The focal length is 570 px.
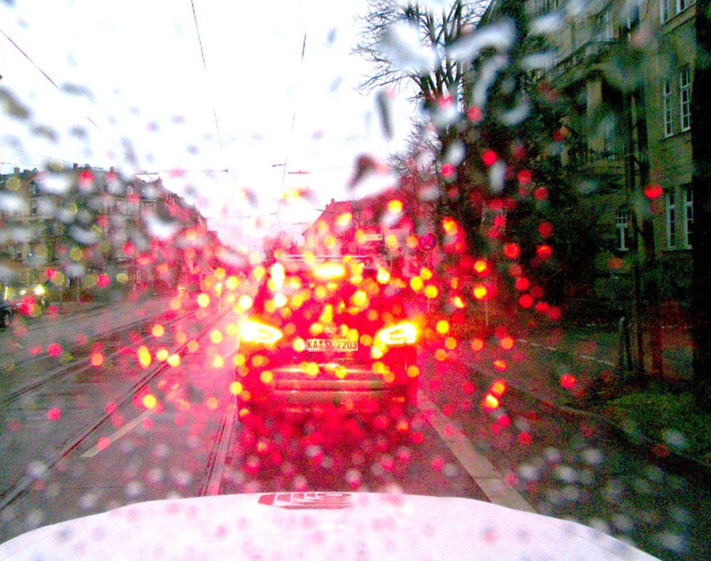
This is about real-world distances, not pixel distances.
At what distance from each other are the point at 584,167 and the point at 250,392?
21.2 m

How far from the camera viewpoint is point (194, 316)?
45885 millimetres

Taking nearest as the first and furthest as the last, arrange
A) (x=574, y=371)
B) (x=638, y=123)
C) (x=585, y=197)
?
(x=638, y=123) < (x=574, y=371) < (x=585, y=197)

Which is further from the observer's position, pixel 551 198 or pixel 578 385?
pixel 551 198

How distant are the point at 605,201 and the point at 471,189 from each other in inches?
242

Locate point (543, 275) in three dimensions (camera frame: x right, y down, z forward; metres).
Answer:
(5.27, -0.15, 17.06)

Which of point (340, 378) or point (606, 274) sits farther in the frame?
point (606, 274)

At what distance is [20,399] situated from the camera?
729 cm

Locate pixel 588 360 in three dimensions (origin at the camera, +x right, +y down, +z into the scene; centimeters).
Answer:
(399, 137, 1044)

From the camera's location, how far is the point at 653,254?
6.97 m

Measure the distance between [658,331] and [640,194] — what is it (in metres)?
1.59

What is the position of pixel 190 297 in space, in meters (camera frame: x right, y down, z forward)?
(-13.79, 1.41, 45.99)

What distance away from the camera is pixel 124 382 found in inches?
328

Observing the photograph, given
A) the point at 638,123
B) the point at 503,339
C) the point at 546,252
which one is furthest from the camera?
the point at 546,252

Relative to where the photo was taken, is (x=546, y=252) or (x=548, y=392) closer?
(x=548, y=392)

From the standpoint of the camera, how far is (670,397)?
634 centimetres

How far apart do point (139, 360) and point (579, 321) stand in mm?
12180

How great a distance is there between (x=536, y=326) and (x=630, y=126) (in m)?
10.0

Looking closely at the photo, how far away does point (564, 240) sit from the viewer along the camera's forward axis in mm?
16778

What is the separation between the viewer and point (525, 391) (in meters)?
8.23

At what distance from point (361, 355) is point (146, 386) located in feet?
13.9

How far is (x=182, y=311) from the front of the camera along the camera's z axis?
150 ft

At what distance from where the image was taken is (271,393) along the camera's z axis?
5.23 meters
